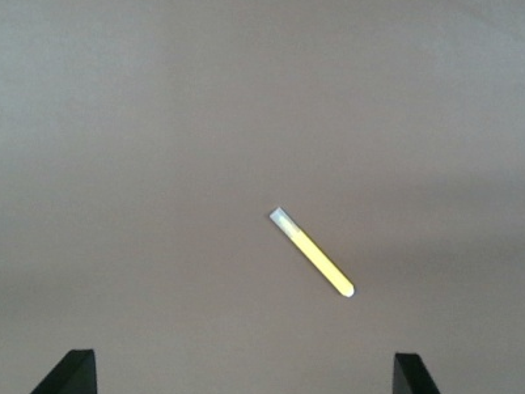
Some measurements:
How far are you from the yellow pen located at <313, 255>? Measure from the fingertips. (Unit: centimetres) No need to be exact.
approximately 41 cm
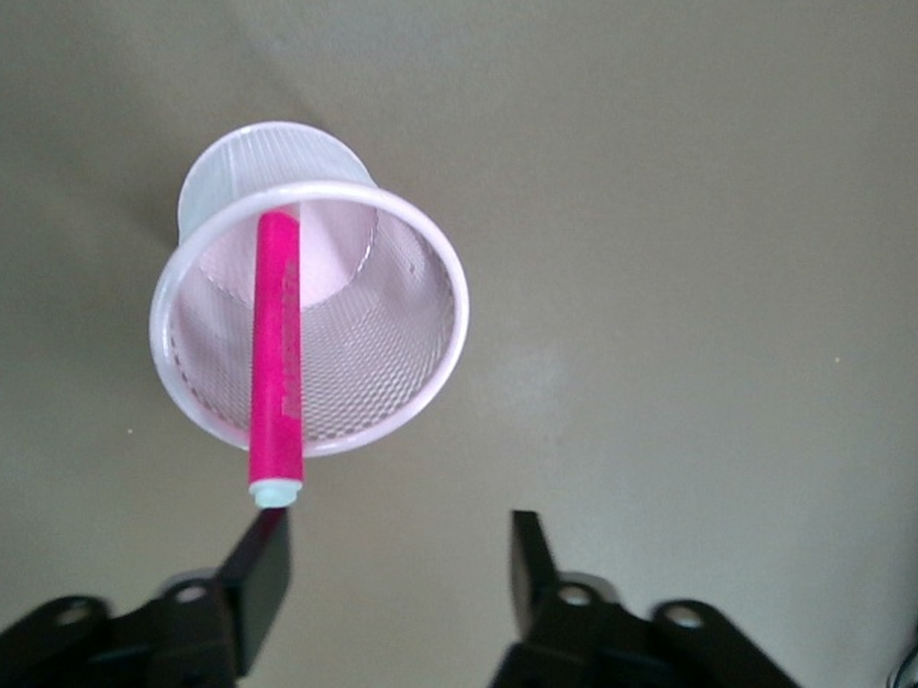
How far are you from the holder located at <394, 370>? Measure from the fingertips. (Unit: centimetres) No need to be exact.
approximately 6 cm
